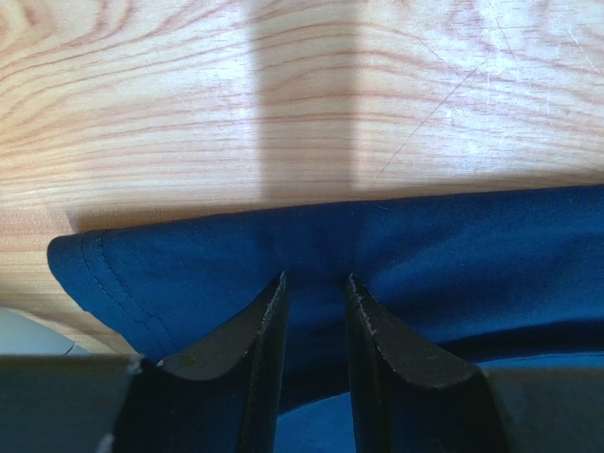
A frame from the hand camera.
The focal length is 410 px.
**Do you think point column 413, row 243 or point column 132, row 31 is closer to the camera?
A. point column 413, row 243 B. point column 132, row 31**
B. point column 132, row 31

**Tell me the distance from the viewpoint to point column 49, row 173.
A. 7.0cm B. 26.4cm C. 13.6cm**
C. 13.6cm

**What distance is point column 500, row 207 from the camera at?
A. 12.3cm B. 22.5cm**
A. 12.3cm

**How far is point column 508, row 269 from me, looking through this camera?
A. 6.5cm B. 3.1cm C. 13.6cm**
C. 13.6cm

**Say the depth of point column 347, row 150.
A. 35.0cm B. 12.0cm C. 20.5cm D. 7.1cm**
B. 12.0cm

